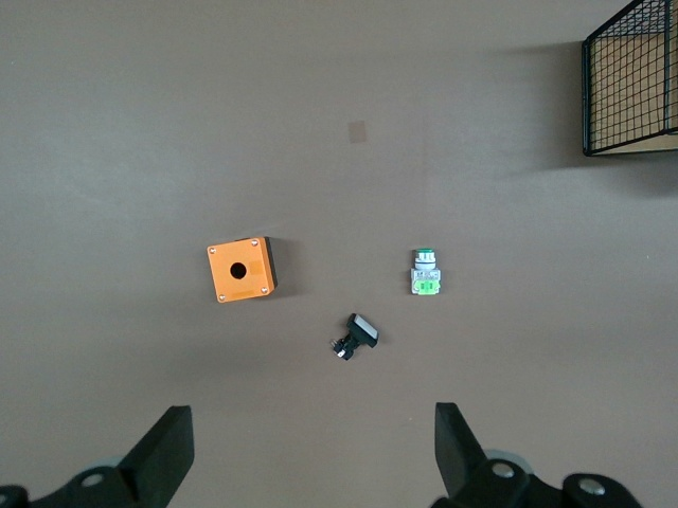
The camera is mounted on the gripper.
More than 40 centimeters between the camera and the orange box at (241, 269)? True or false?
true
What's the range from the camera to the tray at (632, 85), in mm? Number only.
508
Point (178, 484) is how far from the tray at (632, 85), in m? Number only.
0.631
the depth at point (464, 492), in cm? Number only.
9.5
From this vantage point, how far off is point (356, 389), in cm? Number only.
61.5
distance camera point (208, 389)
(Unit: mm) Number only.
620
